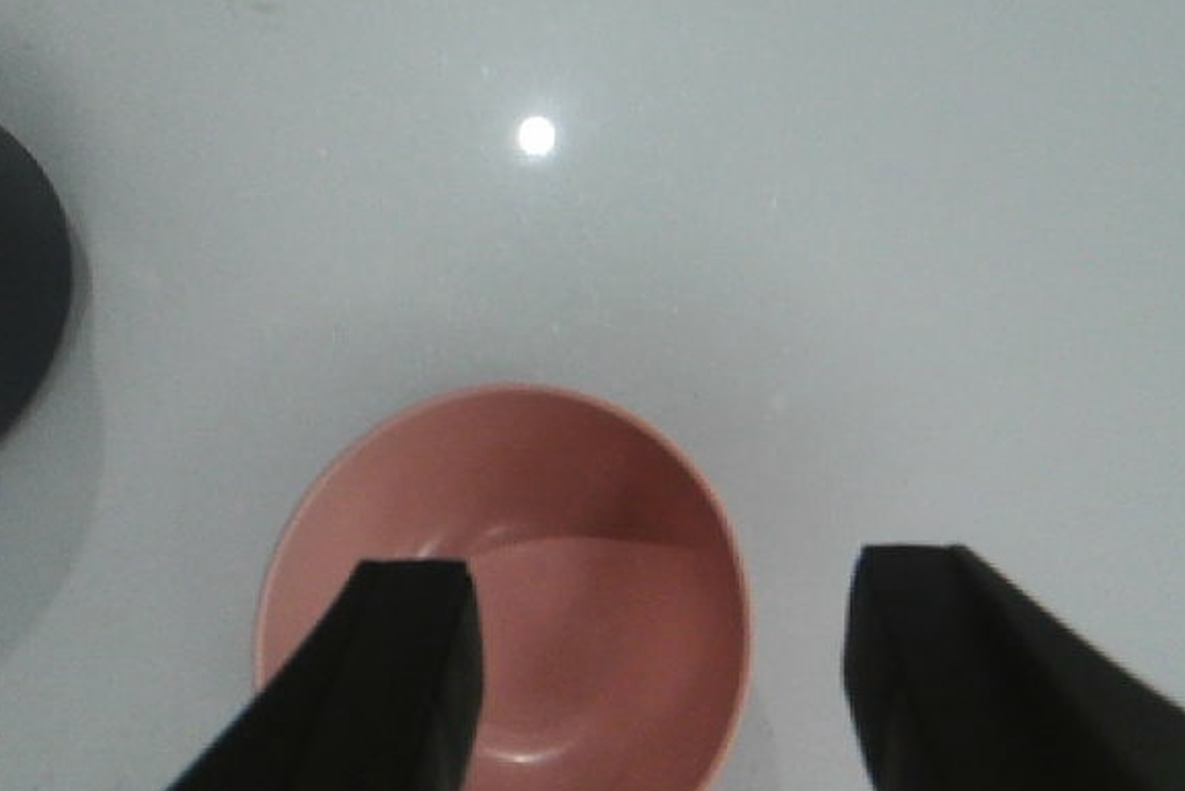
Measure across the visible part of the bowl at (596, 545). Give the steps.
Physical span ≈ 13.4 cm
Opposite edges: (347, 451), (703, 788)
Apparent span = √((703 - 347)² + (788 - 451)²) = 490 px
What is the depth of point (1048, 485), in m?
0.342
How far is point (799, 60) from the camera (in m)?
0.397
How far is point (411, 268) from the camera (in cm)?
36.9
